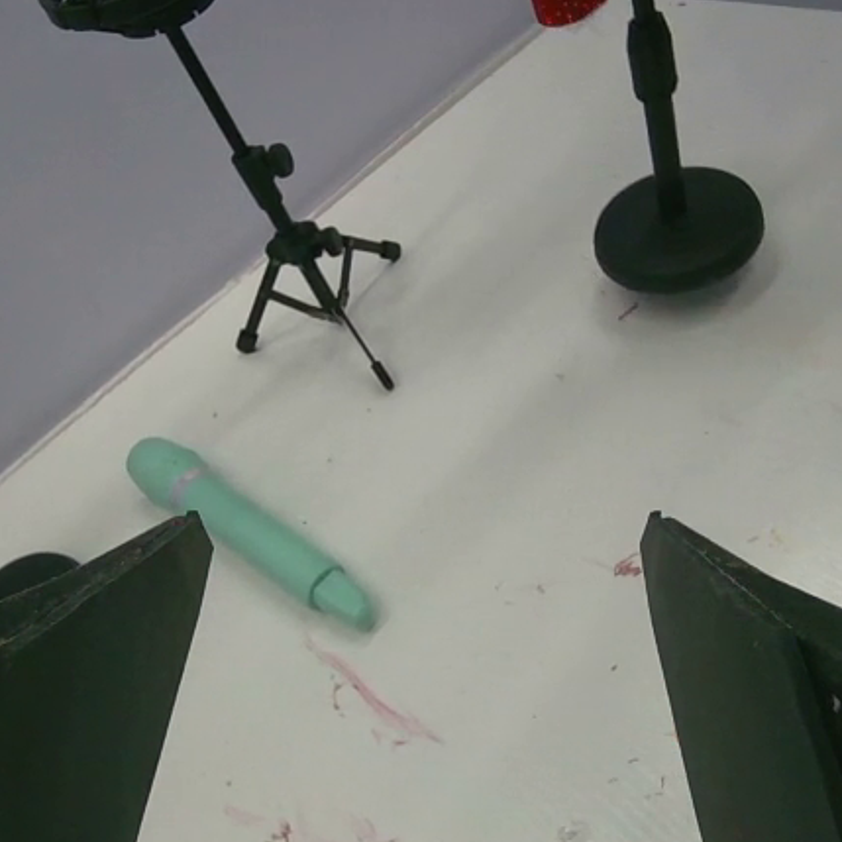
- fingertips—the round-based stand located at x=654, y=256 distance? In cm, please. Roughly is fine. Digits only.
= 41
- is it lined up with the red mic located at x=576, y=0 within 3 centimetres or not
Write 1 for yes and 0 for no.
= 0
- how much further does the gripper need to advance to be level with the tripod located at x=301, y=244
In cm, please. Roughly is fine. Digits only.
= 38
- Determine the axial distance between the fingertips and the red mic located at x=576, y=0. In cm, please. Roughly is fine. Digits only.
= 33
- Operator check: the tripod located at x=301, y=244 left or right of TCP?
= left
